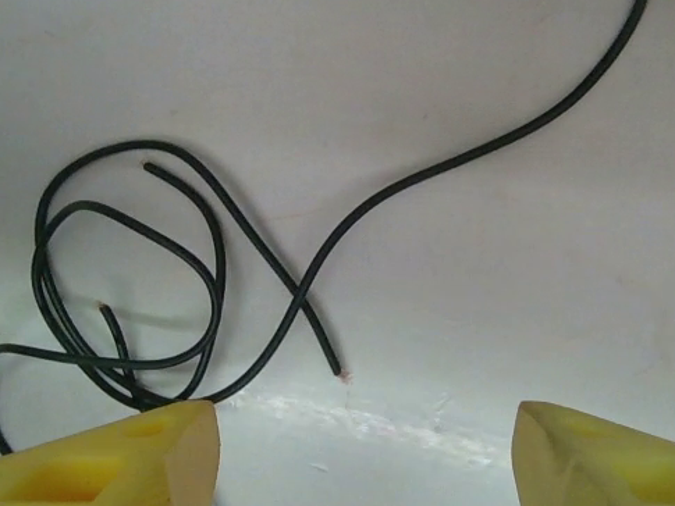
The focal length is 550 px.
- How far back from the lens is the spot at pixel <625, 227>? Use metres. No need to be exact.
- The camera is 0.15 m from the spot at pixel <625, 227>.
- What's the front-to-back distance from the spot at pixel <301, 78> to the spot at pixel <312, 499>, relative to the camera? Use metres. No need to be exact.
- Estimated 0.03 m.
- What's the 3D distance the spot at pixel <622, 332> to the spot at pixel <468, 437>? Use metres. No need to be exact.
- ~0.06 m
